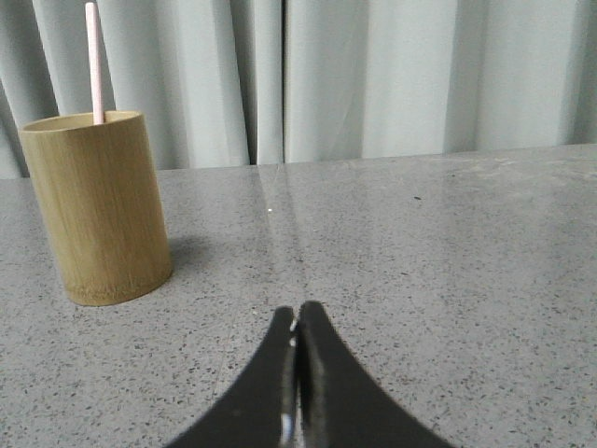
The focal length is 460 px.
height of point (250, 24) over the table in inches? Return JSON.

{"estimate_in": 7.6}

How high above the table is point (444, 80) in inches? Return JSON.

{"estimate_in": 4.0}

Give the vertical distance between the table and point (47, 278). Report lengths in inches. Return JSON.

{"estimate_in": 0.0}

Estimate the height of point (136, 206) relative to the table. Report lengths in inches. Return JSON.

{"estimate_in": 2.7}

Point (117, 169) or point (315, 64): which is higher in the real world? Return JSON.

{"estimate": "point (315, 64)"}

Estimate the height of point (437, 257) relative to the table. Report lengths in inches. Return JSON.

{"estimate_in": 0.0}

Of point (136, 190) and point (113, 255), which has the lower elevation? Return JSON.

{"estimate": "point (113, 255)"}

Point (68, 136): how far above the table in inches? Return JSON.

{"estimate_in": 4.9}

